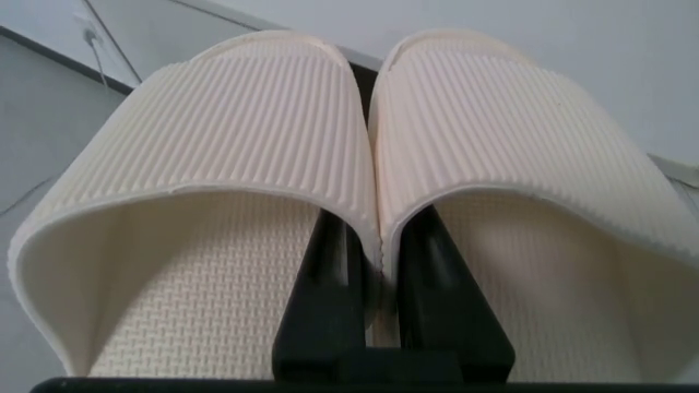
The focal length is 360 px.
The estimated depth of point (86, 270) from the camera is 15 cm.
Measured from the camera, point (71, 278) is 14 cm away.
